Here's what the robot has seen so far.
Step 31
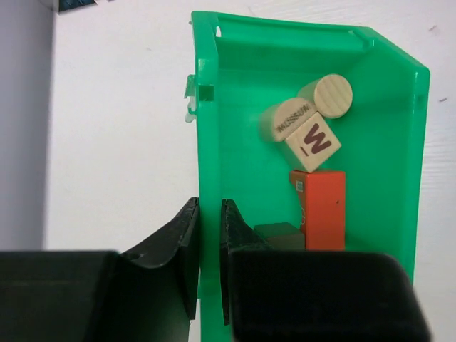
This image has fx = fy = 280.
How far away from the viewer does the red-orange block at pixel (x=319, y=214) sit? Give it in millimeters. 189 mm
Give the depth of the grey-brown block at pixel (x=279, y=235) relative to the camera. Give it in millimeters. 188 mm
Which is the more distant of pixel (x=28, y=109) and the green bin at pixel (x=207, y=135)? pixel (x=28, y=109)
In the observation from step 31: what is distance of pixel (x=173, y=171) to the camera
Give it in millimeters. 356 mm
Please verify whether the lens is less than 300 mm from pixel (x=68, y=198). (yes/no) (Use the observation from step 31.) no
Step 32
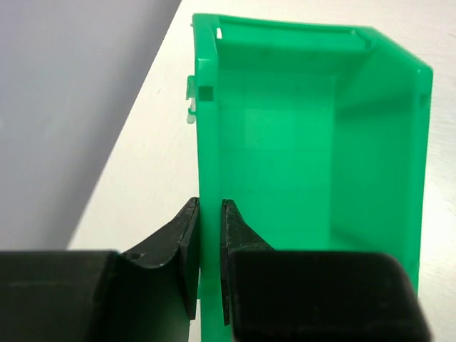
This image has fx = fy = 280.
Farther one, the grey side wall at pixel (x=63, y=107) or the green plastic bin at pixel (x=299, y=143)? the grey side wall
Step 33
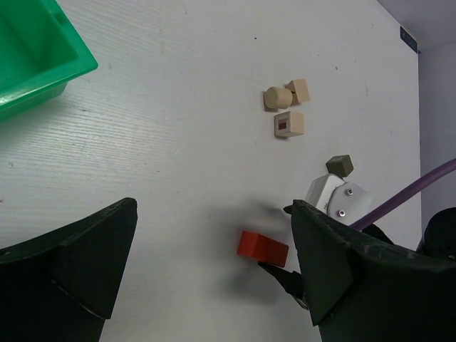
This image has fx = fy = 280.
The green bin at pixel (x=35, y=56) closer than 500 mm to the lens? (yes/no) yes
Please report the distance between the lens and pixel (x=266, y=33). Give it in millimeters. 403 mm
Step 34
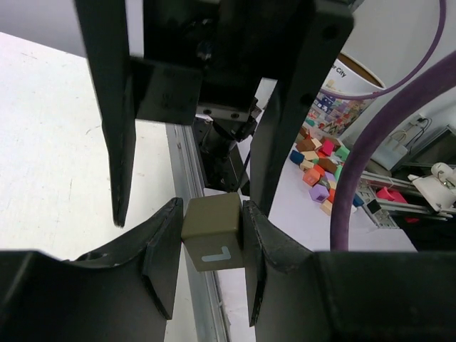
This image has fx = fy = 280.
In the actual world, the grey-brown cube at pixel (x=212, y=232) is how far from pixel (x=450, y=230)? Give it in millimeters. 1046 mm
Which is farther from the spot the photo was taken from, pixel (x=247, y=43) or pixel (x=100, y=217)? pixel (x=100, y=217)
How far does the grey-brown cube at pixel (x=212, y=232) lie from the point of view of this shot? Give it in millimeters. 135 mm
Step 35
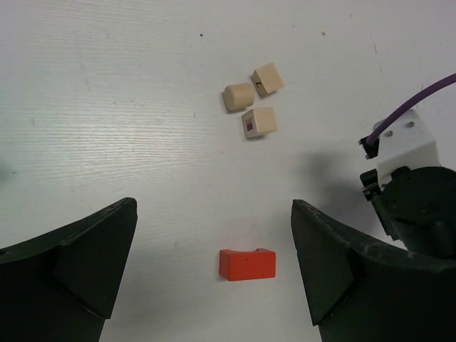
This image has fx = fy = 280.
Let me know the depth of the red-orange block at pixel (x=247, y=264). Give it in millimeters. 313 mm
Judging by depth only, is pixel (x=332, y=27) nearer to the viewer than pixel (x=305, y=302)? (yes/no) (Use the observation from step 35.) no
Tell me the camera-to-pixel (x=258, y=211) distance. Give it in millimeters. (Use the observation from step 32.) 207 mm
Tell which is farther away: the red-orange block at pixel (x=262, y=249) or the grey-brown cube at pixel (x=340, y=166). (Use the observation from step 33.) the grey-brown cube
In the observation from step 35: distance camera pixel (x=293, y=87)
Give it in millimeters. 394 mm
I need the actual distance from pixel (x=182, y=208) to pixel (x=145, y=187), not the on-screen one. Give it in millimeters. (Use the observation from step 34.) 323 mm
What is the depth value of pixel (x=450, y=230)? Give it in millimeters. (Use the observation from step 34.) 875 mm
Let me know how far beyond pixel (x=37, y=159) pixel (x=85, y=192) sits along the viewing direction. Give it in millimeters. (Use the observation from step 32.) 57 mm
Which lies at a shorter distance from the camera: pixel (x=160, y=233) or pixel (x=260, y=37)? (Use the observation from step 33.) pixel (x=160, y=233)
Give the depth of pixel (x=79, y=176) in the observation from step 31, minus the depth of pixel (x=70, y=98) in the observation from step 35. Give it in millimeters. 114 mm
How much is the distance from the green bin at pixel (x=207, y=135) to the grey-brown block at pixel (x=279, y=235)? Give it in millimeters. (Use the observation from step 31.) 95 mm
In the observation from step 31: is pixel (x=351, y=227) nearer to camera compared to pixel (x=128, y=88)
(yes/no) yes
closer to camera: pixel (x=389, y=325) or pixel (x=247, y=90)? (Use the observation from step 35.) pixel (x=389, y=325)
